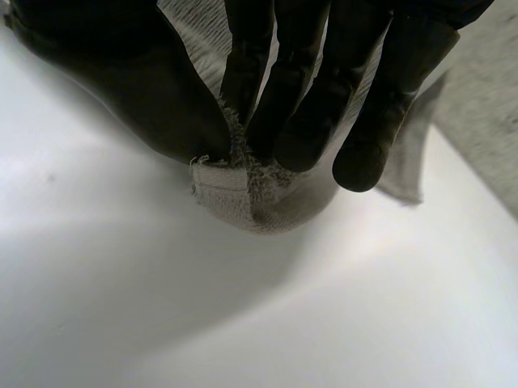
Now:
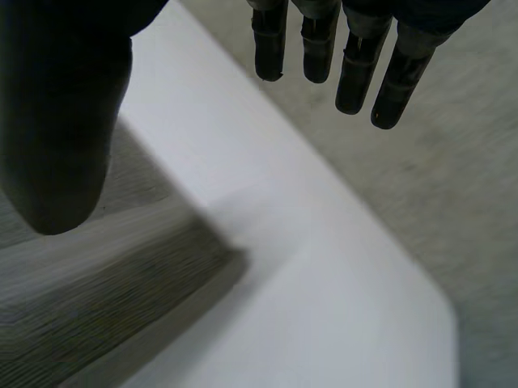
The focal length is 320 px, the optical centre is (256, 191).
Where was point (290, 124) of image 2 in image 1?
[458, 154]
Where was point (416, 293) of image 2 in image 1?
out of view
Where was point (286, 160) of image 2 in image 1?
[466, 201]
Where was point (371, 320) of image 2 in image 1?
out of view
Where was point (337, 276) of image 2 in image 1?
out of view
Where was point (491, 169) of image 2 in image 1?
out of view
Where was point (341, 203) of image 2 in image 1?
out of view
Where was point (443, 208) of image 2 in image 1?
out of view
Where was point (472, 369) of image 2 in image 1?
out of view
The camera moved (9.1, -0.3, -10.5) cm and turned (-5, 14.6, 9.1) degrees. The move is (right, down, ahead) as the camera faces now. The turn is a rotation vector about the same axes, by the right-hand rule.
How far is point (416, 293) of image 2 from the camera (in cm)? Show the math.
Same point in image 1: out of view, so can't triangulate
Depth ≈ 50.0 cm
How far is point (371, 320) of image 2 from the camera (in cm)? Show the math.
Same point in image 1: out of view, so can't triangulate
Depth ≈ 37.6 cm
